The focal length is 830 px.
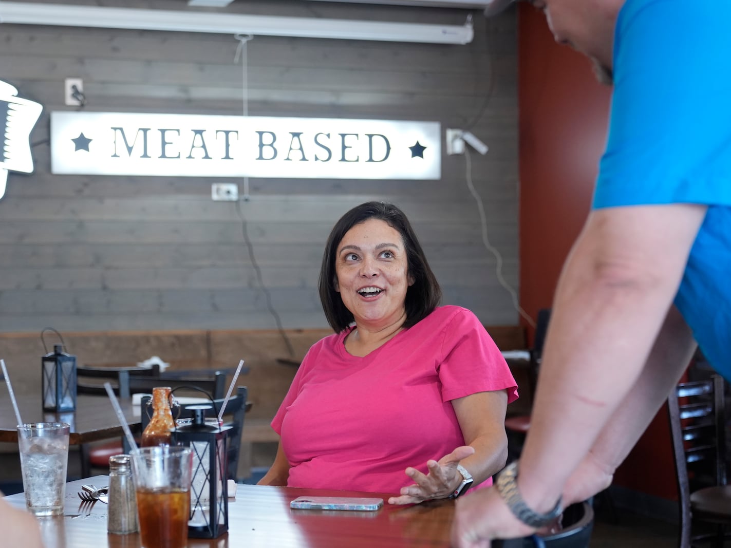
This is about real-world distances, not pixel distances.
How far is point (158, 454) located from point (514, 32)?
531 centimetres

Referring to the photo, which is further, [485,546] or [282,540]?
[282,540]

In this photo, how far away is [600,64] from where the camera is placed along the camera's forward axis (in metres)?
1.01

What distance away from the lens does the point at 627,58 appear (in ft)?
2.76

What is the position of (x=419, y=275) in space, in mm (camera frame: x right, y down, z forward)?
(145, 4, 2230)

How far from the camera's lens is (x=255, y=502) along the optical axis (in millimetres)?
1533

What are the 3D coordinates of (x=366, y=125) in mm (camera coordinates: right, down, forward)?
(7, -1006, 5613)

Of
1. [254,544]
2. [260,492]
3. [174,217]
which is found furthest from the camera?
[174,217]

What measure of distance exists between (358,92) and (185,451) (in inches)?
187

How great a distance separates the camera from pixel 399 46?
5.71m

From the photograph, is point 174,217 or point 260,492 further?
point 174,217

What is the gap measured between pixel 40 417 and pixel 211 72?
127 inches

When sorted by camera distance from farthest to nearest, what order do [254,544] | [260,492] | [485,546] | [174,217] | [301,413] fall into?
1. [174,217]
2. [301,413]
3. [260,492]
4. [254,544]
5. [485,546]

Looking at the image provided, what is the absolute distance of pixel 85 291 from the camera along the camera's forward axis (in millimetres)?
5340

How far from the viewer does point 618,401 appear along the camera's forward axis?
834 millimetres

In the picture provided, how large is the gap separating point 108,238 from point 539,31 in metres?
3.16

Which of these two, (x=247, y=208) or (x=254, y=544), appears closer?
(x=254, y=544)

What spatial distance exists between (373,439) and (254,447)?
3667 millimetres

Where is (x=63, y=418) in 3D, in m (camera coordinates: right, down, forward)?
(-1.01, 0.48, 2.79)

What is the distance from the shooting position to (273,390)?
17.8 feet

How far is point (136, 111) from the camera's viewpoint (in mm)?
5375

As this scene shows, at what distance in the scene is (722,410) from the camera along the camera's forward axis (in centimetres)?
328

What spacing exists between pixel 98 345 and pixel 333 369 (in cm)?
353
